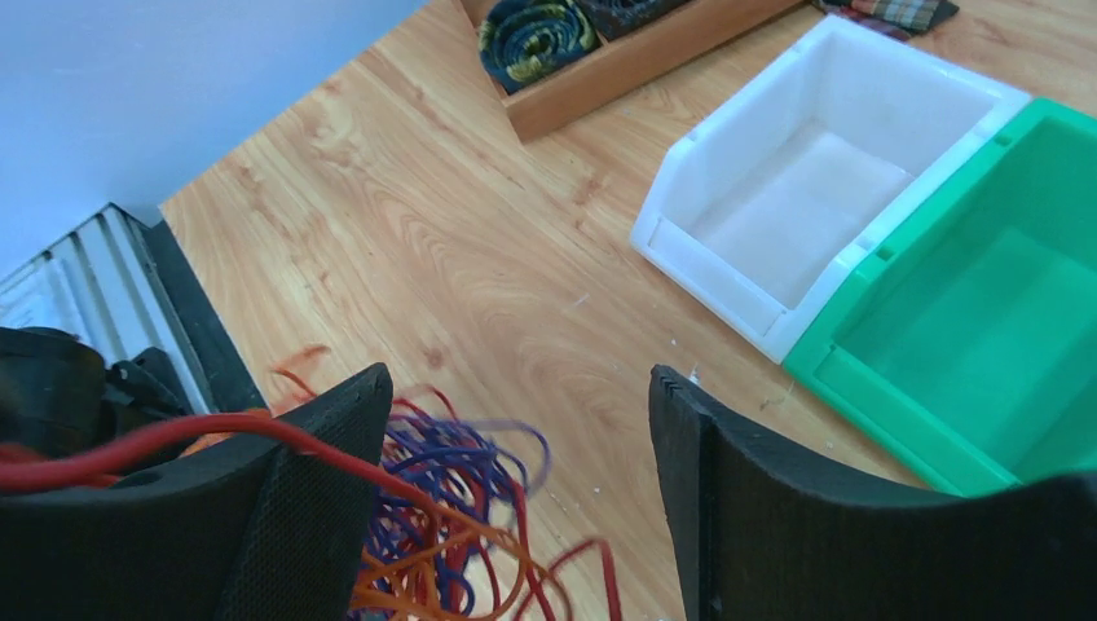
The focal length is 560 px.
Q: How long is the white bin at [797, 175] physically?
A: 186 millimeters.
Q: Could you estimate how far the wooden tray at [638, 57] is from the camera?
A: 425 millimeters.
